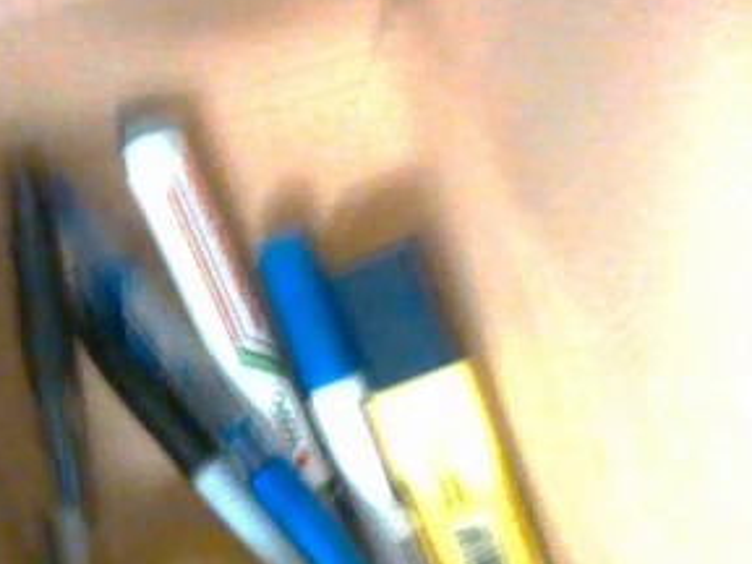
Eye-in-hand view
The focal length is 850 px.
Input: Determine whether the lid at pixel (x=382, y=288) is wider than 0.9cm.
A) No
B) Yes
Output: B)
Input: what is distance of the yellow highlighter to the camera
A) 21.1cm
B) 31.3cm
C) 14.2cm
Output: A)
